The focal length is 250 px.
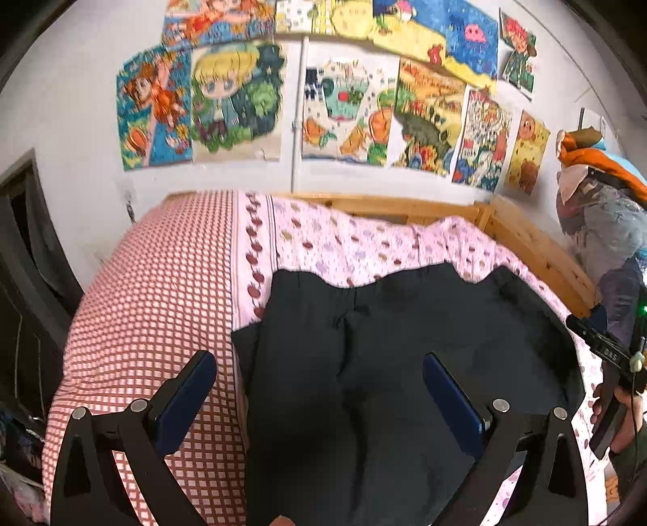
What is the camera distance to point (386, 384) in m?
0.19

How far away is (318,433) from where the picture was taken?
0.523 ft

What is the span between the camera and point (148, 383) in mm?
182

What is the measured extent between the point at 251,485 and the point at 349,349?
0.15m

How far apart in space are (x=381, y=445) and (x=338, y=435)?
0.110 ft

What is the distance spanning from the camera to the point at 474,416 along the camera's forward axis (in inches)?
2.36

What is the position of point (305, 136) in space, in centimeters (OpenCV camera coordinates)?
(-4.0, -40.1, 60.8)

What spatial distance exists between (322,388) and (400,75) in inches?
30.54

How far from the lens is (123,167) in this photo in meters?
0.53

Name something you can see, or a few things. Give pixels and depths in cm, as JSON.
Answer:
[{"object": "bed", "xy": [161, 283], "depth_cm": 25.9}]

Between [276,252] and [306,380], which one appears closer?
[306,380]

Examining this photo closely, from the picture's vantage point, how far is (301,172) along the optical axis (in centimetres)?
67.9

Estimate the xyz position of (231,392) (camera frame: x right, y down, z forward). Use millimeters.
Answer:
(-92, 114, 229)

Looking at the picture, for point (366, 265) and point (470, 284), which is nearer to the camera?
point (470, 284)

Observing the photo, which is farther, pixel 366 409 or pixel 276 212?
pixel 276 212

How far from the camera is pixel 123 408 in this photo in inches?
6.14

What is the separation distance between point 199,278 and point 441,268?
0.33 metres

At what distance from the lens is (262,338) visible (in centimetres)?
22.7
